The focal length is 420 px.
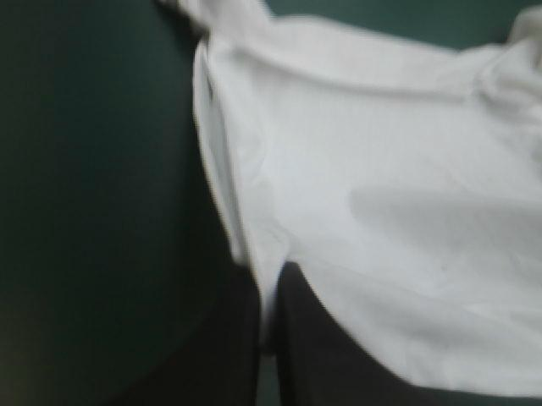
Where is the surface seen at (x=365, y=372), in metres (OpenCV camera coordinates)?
(0.016, 0.031, 0.069)

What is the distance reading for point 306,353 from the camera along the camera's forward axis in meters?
0.074

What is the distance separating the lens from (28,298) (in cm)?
31.9

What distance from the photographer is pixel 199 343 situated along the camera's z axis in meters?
0.079

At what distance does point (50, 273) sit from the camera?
326 mm

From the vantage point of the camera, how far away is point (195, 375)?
66mm

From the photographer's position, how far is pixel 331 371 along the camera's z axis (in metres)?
0.068

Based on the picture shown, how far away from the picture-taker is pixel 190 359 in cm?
7.3

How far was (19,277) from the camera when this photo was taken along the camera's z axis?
0.321 m

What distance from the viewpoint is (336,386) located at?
63 mm
